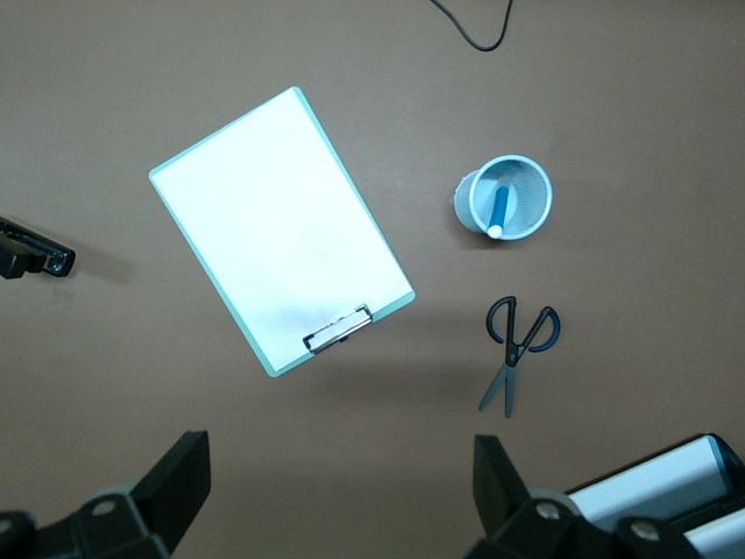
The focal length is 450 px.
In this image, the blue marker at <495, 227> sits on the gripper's right.
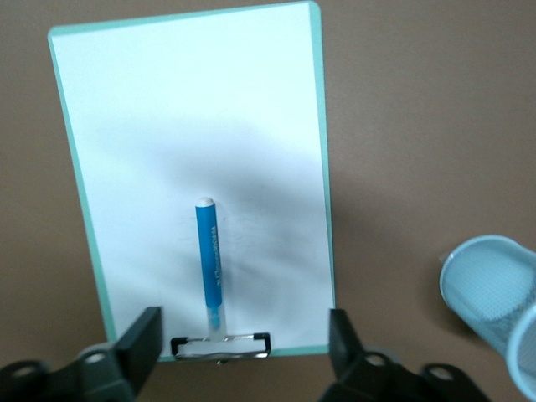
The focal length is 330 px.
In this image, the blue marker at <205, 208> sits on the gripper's left.
